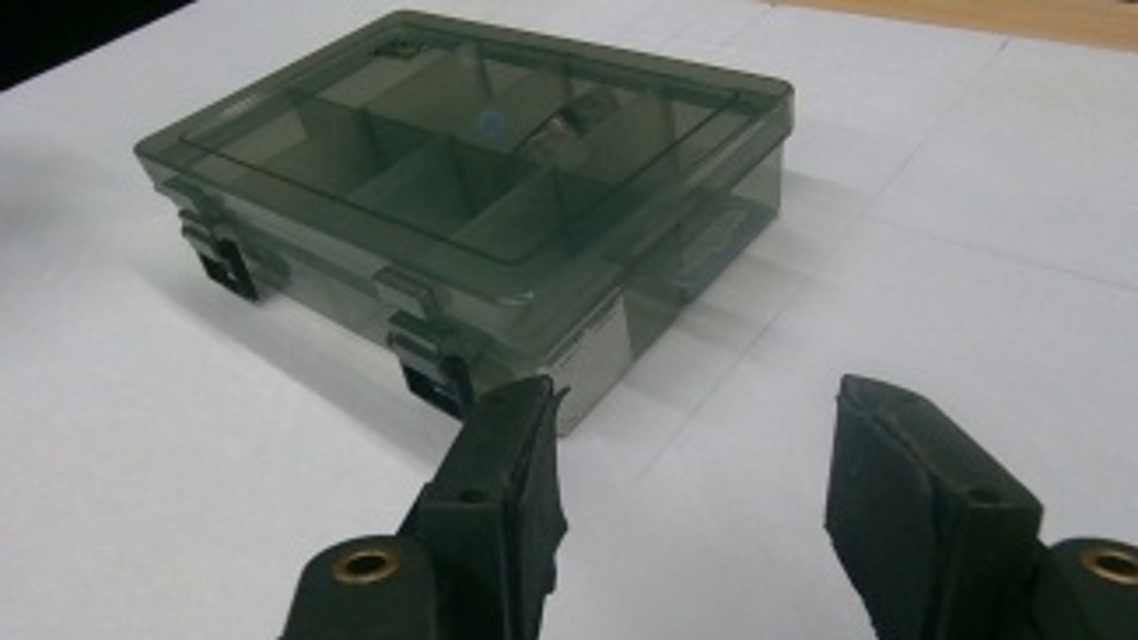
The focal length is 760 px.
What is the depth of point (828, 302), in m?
0.240
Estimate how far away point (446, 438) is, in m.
0.223
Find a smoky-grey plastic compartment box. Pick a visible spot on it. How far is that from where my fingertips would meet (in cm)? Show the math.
Where the fingertips would meet: pixel (696, 463), depth ≈ 11.2 cm
Smoky-grey plastic compartment box: pixel (530, 225), depth ≈ 21.5 cm
Forward = object depth - fingertip depth = 21.5 - 11.2 = 10.3 cm
Right of the fingertips ≈ -3.8 cm
Down from the fingertips ≈ -6.1 cm
Total distance = √(forward² + right² + down²) = √(10.3² + (-3.8)² + (-6.1)²) = 12.6 cm
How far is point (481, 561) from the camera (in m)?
0.074
